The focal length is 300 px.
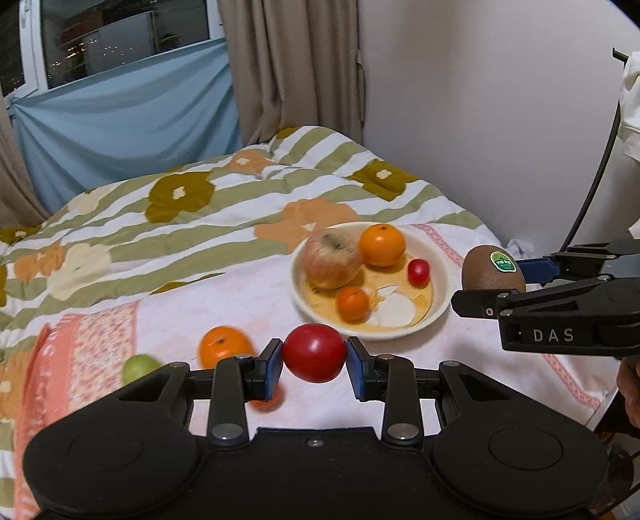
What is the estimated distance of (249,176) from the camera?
90.6 centimetres

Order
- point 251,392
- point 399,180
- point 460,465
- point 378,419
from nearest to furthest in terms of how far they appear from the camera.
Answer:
point 460,465 < point 251,392 < point 378,419 < point 399,180

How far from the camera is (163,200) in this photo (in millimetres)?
884

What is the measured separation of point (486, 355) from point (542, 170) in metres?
0.748

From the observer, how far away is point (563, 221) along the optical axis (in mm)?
657

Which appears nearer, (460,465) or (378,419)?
(460,465)

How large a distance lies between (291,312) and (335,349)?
21.6 centimetres

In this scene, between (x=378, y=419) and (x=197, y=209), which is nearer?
(x=378, y=419)

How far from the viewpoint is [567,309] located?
99 mm

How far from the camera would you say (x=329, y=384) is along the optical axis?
282mm

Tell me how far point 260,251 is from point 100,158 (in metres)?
1.129

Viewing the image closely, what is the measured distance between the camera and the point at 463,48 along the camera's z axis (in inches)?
27.28

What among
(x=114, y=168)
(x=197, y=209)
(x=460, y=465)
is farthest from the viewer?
(x=114, y=168)

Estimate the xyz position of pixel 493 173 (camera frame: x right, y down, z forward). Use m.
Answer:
(0.614, -0.363, 0.854)

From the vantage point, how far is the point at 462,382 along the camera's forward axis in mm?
89

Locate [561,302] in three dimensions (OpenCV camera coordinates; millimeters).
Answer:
(113, 11, 103)

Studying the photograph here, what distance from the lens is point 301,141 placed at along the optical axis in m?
1.116

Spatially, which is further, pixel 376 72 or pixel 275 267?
pixel 376 72

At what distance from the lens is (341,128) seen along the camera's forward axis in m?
1.429

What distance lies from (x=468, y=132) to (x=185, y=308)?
104.2cm

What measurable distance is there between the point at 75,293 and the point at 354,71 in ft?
4.780

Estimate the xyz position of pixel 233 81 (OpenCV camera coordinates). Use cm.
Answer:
(-35.9, -86.5, 107.2)

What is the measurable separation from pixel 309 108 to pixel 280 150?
271mm
